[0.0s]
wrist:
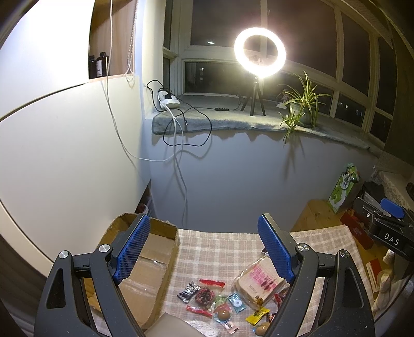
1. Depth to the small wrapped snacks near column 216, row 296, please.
10.3 in
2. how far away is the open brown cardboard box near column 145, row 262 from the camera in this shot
12.7 in
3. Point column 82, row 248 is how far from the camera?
11.1 in
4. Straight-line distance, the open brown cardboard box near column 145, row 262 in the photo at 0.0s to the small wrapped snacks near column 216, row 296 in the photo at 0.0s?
7.2 in
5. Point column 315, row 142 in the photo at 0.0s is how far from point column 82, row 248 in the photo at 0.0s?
38.9 in
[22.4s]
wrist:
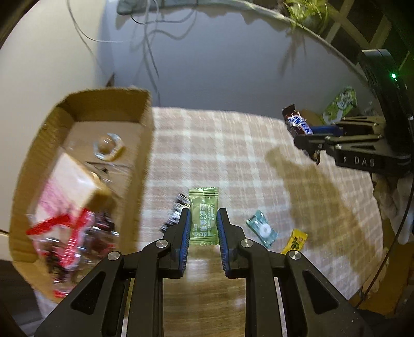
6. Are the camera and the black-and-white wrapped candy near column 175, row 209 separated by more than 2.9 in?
yes
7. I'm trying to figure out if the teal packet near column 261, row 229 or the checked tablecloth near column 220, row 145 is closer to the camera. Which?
the teal packet
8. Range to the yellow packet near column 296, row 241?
7.0 in
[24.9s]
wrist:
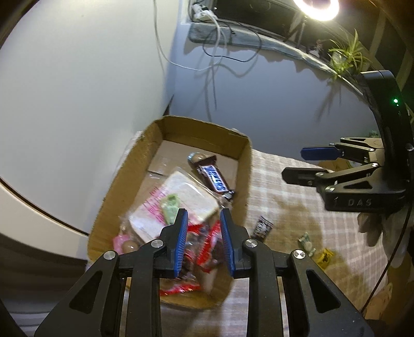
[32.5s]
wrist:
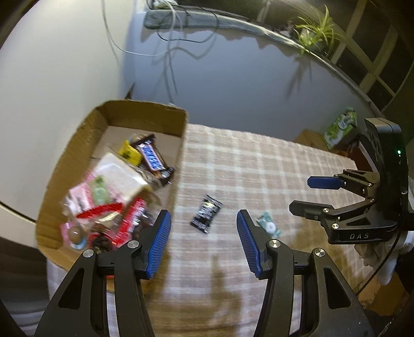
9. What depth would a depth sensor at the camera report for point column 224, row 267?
7.5 in
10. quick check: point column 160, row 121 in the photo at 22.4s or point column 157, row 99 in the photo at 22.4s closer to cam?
point column 160, row 121 in the photo at 22.4s
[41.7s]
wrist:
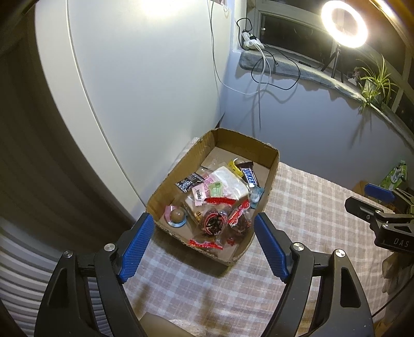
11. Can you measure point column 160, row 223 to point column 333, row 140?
32.6 in
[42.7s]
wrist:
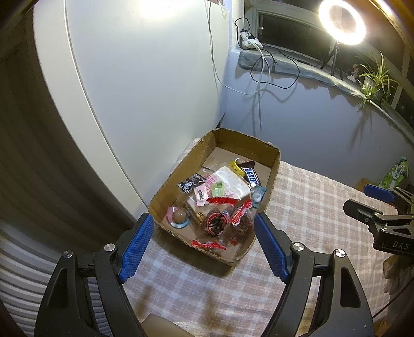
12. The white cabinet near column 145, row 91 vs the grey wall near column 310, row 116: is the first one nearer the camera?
yes
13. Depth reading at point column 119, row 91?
6.6 in
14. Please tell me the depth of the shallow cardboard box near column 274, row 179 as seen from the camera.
11.2 in
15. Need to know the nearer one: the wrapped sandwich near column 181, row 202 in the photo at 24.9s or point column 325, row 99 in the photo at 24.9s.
the wrapped sandwich near column 181, row 202 in the photo at 24.9s
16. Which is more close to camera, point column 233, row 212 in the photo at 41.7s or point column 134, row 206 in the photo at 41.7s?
point column 233, row 212 in the photo at 41.7s
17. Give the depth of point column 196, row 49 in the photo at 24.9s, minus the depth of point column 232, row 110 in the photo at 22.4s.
-11.6 in
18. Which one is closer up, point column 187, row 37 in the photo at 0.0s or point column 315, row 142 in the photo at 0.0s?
point column 315, row 142 in the photo at 0.0s
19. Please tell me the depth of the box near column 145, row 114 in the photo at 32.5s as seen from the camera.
9.8 in
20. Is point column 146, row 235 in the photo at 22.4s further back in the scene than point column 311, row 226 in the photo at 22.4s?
no
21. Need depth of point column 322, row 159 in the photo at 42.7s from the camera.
27.6 in
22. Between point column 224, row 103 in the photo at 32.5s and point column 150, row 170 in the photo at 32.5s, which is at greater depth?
point column 224, row 103 in the photo at 32.5s
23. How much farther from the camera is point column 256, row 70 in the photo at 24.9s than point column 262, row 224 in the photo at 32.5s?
10.6 in
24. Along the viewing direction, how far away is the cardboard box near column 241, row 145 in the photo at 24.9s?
10.7 in
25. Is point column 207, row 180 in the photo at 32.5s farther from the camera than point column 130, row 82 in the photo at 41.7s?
yes
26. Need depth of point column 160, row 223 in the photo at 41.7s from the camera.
11.1 in
